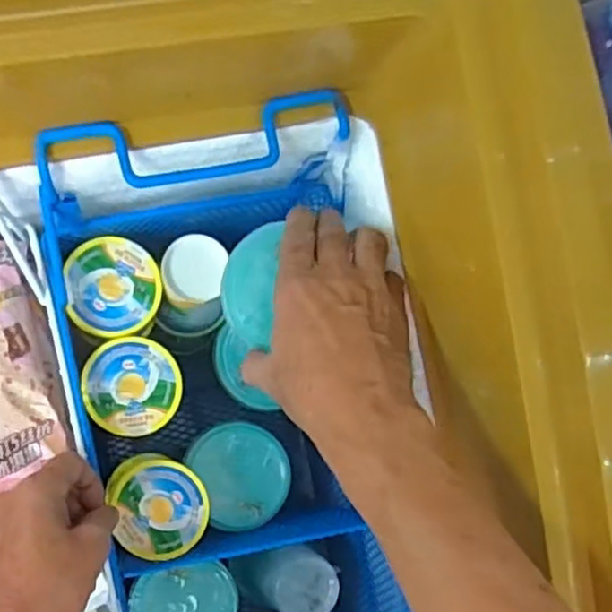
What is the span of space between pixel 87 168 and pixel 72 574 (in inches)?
9.70

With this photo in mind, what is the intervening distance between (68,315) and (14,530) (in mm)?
177

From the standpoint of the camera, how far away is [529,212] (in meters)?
0.374

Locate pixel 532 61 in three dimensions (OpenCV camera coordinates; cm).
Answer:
(10.8, -11.6, 38.6)

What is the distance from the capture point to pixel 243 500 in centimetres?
56.0

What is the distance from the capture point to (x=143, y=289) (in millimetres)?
525

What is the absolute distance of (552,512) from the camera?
368 mm

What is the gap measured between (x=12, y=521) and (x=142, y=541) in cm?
12.9

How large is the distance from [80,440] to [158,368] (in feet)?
0.267

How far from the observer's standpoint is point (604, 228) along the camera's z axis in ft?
1.218

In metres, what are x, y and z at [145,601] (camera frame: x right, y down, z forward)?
(-0.132, 0.243, 0.525)

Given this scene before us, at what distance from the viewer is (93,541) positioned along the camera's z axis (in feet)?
1.308

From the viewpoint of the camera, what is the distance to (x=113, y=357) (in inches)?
20.08

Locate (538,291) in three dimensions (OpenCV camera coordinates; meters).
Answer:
(0.113, -0.003, 0.369)

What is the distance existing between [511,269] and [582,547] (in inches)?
5.92

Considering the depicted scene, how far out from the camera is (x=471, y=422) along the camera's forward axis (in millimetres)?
421

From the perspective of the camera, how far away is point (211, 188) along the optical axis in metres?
0.530

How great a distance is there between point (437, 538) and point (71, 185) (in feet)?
0.985
